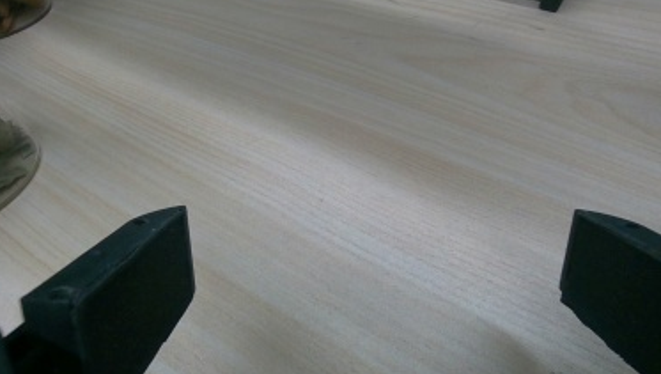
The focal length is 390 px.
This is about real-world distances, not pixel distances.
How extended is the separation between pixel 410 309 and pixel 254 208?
0.07 m

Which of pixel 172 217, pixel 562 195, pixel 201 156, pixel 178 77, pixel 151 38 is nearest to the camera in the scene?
pixel 172 217

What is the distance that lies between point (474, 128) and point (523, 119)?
0.02 m

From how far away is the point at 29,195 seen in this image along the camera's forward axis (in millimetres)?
154

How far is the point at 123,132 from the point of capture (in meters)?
0.17

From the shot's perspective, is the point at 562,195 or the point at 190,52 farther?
the point at 190,52

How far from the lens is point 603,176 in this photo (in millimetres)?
137

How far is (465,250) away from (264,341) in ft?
0.22

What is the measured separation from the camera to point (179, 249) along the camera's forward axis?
8.0 centimetres

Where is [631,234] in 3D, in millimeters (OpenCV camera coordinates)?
(56, 9, 70)

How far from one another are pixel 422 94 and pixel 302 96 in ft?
0.18

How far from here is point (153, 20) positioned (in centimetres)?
23.5

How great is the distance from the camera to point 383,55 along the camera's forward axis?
19.4 centimetres

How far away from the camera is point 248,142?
0.16m

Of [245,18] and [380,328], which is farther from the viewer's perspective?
[245,18]

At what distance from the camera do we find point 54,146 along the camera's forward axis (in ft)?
0.56

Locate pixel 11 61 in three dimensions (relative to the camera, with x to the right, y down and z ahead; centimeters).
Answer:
(-17.7, -7.0, 21.8)

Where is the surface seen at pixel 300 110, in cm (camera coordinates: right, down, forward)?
(-1.3, -3.4, 17.2)

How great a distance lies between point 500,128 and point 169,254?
134 millimetres

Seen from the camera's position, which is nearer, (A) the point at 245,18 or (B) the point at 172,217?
(B) the point at 172,217

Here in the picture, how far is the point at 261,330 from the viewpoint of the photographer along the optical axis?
11.3 centimetres

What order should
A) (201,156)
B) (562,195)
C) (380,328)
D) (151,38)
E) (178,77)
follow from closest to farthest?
(380,328), (562,195), (201,156), (178,77), (151,38)

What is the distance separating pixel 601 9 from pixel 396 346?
8.55 inches
